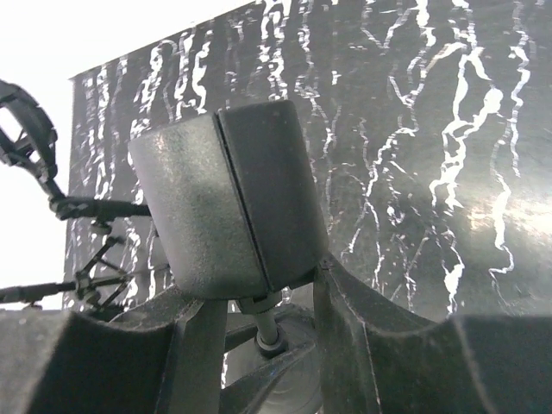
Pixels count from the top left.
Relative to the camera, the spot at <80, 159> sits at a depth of 26.8 inches.
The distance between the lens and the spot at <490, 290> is 11.5 inches.
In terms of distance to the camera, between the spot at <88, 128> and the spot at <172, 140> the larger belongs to the spot at <88, 128>.
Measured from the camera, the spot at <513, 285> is 11.1 inches away.
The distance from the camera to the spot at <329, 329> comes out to 3.8 inches.
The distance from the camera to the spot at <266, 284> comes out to 3.3 inches.
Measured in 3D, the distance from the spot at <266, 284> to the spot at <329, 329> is 1.1 inches.
